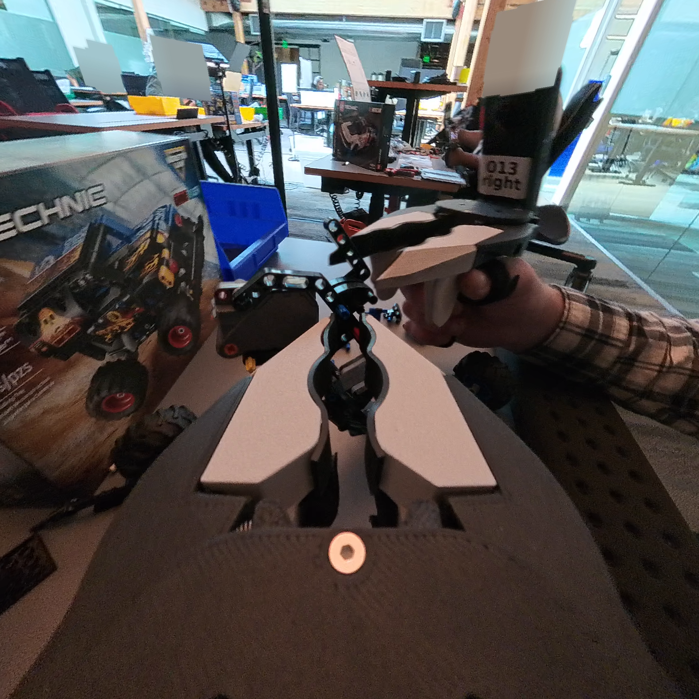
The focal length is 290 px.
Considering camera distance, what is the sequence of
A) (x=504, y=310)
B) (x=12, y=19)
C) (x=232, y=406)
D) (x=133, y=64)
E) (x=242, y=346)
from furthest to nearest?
(x=133, y=64) > (x=12, y=19) > (x=504, y=310) > (x=242, y=346) > (x=232, y=406)

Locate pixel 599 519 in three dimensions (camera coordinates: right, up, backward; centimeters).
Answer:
(16.6, -11.3, -19.5)

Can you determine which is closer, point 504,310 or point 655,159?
point 504,310

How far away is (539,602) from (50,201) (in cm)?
25.8

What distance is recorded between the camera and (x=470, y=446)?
0.236ft

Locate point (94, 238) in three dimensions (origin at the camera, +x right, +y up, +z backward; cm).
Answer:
(-16.6, 7.2, -19.1)

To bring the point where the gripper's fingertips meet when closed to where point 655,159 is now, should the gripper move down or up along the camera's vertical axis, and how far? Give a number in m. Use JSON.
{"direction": "up", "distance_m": 1.897}

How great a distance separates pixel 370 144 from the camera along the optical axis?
1433 millimetres

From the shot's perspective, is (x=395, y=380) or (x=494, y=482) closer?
(x=494, y=482)

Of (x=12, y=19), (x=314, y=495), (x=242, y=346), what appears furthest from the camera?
(x=12, y=19)

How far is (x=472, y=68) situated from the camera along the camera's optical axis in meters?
2.83

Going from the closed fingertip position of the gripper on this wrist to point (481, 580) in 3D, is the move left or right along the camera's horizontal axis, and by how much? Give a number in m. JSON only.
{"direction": "right", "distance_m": 0.021}

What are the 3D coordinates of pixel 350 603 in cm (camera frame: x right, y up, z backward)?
(0.0, -3.8, -4.4)

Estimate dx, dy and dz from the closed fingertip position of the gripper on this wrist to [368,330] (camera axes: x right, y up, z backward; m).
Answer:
(0.008, -0.008, 0.032)

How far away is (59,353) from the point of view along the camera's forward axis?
17.6cm

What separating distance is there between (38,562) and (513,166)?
1.342ft

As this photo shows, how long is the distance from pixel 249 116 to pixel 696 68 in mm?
3859

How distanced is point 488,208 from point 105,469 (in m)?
0.35

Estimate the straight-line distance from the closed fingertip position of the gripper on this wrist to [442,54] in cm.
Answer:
651.7

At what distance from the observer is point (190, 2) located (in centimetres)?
499.0

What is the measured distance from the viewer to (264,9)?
3.316 feet

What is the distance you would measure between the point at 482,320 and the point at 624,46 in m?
4.33

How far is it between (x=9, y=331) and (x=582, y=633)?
0.24 metres

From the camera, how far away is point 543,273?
2135mm

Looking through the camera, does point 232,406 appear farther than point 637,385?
No

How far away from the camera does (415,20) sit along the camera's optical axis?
184.66 inches

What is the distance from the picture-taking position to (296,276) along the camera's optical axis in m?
0.14
